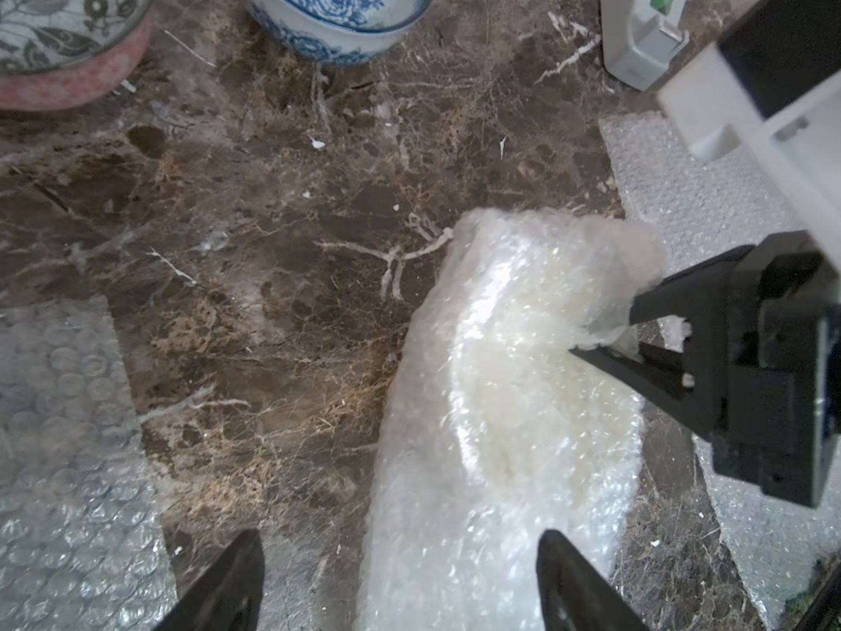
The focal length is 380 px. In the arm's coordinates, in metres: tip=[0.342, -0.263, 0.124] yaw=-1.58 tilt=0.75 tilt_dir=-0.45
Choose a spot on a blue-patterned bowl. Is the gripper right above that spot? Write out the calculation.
Blue-patterned bowl: at (342, 31)
Where the gripper would land: (318, 482)
Offset right in the image ≈ -0.008 m (as if seen from straight overhead; perspective puts the point's pixel right of the landing spot)
Offset up in the image ≈ 0.195 m
Image right, in the arm's axes = (cos(yaw), sin(yaw)) = (cos(-1.58), sin(-1.58)) = (-0.009, -1.000)
Image up, in the arm's axes = (-sin(yaw), cos(yaw)) = (1.000, -0.009)
Move = offset right × image right + offset up × image up = -0.008 × (-0.009, -1.000) + 0.195 × (1.000, -0.009) = (0.195, 0.006) m
New position = tip + move = (0.342, -0.263) + (0.195, 0.006) = (0.537, -0.257) m
Length of the move = √(0.195² + 0.006²) = 0.195 m
Lined up (within 0.02 m)? 0.195 ≥ 0.02, so no
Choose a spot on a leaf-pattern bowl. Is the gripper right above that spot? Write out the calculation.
Leaf-pattern bowl: at (7, 52)
Where the gripper would land: (318, 482)
Offset right in the image ≈ -0.145 m
Offset up in the image ≈ 0.177 m
Image right, in the arm's axes = (cos(yaw), sin(yaw)) = (cos(-1.58), sin(-1.58)) = (-0.009, -1.000)
Image up, in the arm's axes = (-sin(yaw), cos(yaw)) = (1.000, -0.009)
Move = offset right × image right + offset up × image up = -0.145 × (-0.009, -1.000) + 0.177 × (1.000, -0.009) = (0.178, 0.143) m
New position = tip + move = (0.342, -0.263) + (0.178, 0.143) = (0.520, -0.120) m
Length of the move = √(0.178² + 0.143²) = 0.228 m
Lined up (within 0.02 m)? 0.228 ≥ 0.02, so no
